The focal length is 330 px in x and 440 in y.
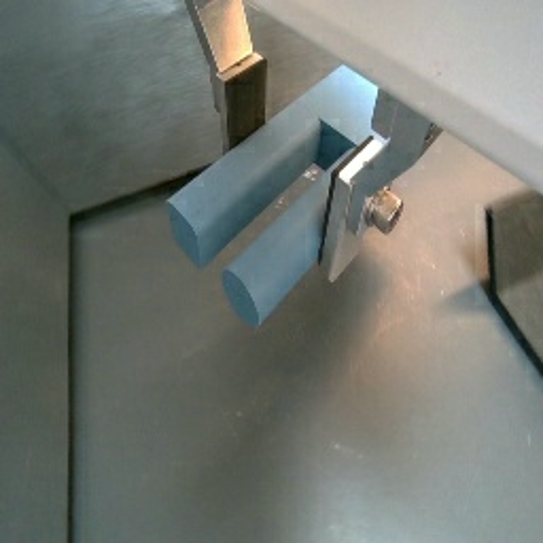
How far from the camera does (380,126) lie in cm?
10.5

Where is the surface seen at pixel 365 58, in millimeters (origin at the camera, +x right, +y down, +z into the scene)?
(21, -34, 68)

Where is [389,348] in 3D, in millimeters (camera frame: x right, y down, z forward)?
(72, 33, 192)

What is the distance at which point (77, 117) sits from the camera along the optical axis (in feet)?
0.772

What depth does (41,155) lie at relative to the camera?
234 mm

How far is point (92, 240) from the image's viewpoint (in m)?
0.239

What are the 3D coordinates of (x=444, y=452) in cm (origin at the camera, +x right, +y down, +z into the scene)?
(9.0, 6.8, 16.6)

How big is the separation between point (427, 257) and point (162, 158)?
7.72 inches

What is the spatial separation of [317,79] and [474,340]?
18.2 centimetres

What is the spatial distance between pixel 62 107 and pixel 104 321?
0.398 feet

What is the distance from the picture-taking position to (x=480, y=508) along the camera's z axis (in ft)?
0.508

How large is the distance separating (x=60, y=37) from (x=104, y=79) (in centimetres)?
3.4

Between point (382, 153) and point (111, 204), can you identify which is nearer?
point (382, 153)

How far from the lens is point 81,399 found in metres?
0.187

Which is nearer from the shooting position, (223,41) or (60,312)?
(223,41)

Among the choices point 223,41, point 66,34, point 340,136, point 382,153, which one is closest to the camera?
point 382,153

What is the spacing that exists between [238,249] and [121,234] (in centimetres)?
8.7

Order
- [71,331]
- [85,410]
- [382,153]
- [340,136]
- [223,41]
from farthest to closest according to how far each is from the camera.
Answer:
[71,331], [85,410], [340,136], [223,41], [382,153]

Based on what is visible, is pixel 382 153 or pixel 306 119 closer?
pixel 382 153

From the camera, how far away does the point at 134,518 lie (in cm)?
15.9

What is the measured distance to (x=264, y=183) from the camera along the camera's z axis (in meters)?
0.150

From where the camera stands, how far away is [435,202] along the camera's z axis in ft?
0.790

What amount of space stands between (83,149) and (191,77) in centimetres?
8.8
